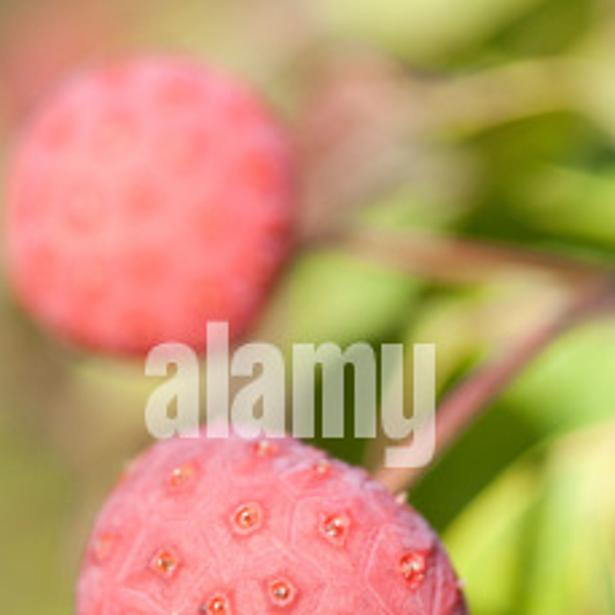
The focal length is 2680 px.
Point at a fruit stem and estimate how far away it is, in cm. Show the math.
Position in the image: (468, 259)
Opposite edges: (342, 245), (608, 272)
Size in pixels = √((608 - 342)² + (272 - 245)²) = 267 px
Physical size ≈ 1.7 cm
Depth = focal length · physical size / size in pixels = 2680 · 1.7 / 267 = 17.1 cm
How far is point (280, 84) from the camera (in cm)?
20.7
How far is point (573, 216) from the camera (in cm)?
17.7
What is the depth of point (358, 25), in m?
0.193
